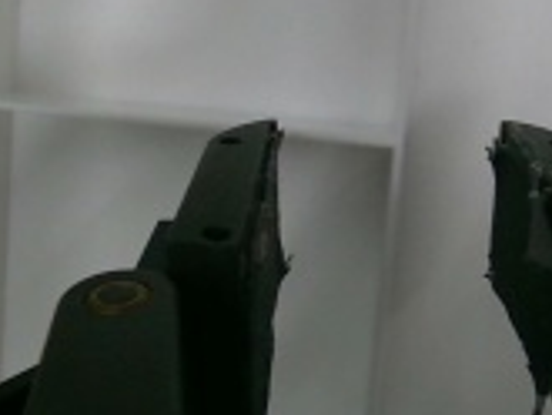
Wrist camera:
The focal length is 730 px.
the point at (x=292, y=239) depth	14 cm
the point at (x=326, y=336) camera distance	14 cm
est. distance the point at (x=446, y=266) to the point at (x=326, y=336)	3 cm
proximity winner the point at (x=25, y=289) vs the point at (x=399, y=75)	the point at (x=399, y=75)
the point at (x=292, y=249) camera distance	14 cm
estimated 3D distance, the point at (x=45, y=148) to the point at (x=292, y=249)	5 cm
